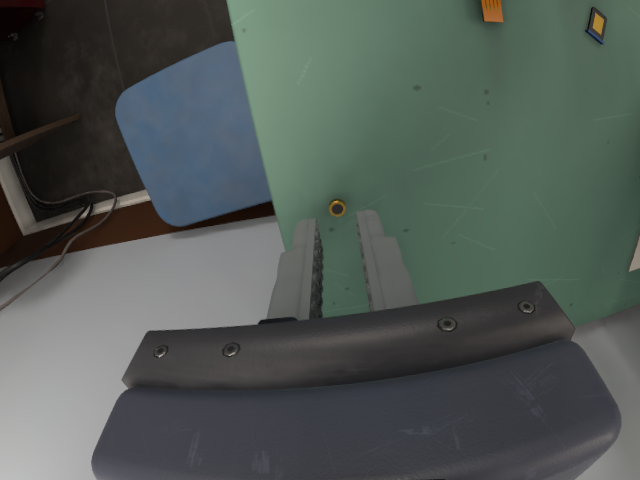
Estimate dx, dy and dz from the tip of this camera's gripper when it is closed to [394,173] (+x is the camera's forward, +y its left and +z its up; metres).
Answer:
(0.019, -0.034, 0.034)

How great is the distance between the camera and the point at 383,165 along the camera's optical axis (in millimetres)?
180

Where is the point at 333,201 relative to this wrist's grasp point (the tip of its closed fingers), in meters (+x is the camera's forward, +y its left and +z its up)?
(0.025, 0.002, 0.018)

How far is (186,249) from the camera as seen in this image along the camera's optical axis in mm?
601

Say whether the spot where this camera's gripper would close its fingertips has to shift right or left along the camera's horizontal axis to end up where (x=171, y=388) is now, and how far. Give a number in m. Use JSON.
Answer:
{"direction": "left", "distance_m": 0.045}

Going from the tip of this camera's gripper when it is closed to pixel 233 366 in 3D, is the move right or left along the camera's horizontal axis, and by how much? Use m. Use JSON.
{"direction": "left", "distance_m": 0.029}

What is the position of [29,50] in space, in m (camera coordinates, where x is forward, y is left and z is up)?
(0.751, 1.132, 0.739)

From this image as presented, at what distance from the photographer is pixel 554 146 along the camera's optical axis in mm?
167

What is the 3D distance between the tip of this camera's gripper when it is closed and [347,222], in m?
0.037

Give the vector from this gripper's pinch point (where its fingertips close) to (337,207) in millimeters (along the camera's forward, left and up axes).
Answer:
(25, -1, 15)

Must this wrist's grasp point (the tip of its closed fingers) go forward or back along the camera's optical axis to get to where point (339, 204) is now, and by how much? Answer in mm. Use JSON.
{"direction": "forward", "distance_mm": 24}

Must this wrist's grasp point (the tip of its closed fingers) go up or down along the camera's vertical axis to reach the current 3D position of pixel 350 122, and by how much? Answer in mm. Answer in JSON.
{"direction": "up", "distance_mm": 60}

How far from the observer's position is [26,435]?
0.237m

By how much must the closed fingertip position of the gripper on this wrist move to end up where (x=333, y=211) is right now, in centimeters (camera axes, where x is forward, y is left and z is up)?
(2.7, 0.2, 1.3)

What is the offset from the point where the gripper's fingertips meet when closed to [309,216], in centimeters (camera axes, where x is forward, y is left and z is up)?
(3.4, 1.6, 1.0)

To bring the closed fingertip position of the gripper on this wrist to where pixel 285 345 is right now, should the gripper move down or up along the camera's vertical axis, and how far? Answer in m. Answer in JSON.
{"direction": "down", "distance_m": 0.028}

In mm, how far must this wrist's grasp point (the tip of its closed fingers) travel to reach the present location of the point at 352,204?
35
